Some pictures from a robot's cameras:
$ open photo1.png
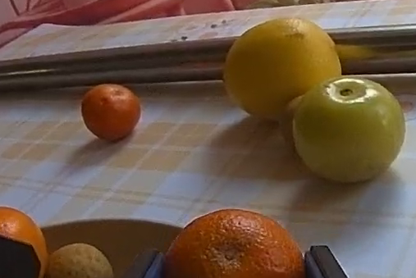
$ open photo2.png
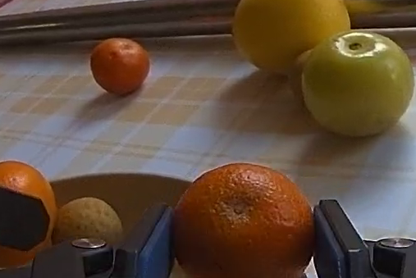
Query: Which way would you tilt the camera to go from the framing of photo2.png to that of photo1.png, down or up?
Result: up
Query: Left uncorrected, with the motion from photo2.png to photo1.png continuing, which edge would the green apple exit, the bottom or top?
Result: bottom
